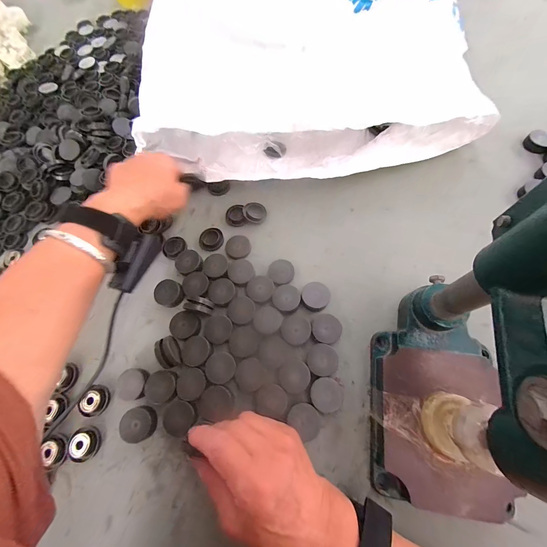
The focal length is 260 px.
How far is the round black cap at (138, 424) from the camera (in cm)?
27.5
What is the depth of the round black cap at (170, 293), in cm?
31.8
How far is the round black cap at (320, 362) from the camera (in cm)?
28.0
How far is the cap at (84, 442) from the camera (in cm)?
27.4
